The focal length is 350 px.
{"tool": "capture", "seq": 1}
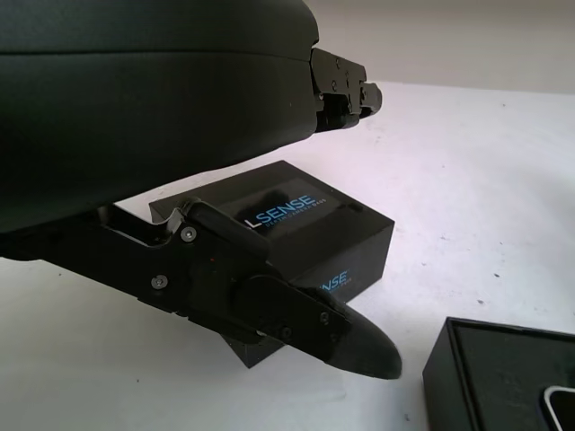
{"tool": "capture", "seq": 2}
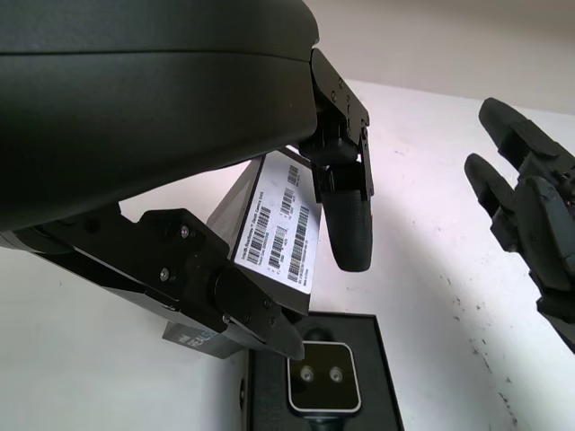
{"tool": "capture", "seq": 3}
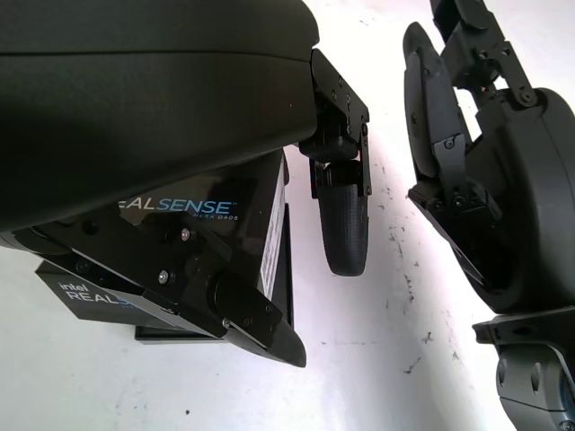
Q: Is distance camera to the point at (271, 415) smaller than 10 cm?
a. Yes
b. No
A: b. No
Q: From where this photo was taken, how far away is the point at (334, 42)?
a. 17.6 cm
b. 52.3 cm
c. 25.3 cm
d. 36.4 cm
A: d. 36.4 cm
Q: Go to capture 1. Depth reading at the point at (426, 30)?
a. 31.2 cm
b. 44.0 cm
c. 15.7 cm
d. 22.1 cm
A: b. 44.0 cm
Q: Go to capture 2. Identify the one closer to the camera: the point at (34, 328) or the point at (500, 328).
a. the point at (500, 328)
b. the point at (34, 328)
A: b. the point at (34, 328)
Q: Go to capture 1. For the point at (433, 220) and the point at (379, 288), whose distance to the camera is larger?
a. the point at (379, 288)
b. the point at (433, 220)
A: b. the point at (433, 220)
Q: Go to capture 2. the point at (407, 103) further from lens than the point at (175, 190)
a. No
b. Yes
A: b. Yes
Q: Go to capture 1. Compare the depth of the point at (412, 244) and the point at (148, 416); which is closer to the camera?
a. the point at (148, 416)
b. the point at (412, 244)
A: a. the point at (148, 416)
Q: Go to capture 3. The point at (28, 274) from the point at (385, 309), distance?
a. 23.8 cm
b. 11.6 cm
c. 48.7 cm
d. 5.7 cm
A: a. 23.8 cm
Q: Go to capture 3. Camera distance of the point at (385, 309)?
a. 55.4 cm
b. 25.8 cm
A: b. 25.8 cm
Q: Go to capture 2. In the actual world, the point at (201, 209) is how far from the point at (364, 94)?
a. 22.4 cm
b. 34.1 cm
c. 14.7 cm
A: b. 34.1 cm
